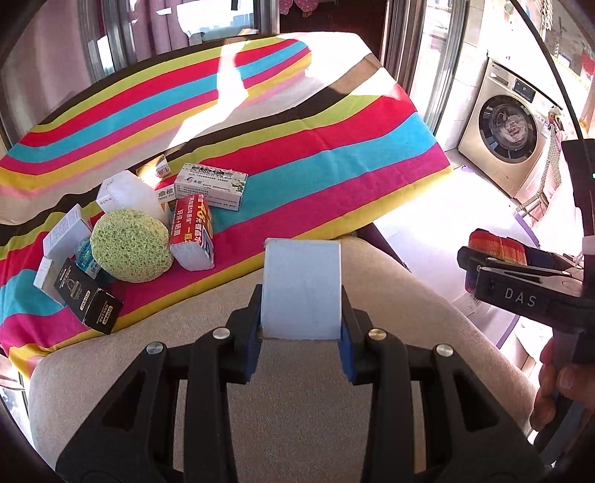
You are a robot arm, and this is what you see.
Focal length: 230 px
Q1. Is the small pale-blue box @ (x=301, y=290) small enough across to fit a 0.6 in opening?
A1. No

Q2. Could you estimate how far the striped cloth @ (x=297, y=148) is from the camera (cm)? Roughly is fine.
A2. It's about 30 cm away.

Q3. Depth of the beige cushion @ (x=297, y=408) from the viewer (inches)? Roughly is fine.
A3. 4 in or so.

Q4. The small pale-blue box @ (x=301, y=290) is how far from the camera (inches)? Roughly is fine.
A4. Estimated at 4 in.

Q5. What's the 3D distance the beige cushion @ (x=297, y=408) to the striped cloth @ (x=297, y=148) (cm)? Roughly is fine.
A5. They're about 30 cm apart.

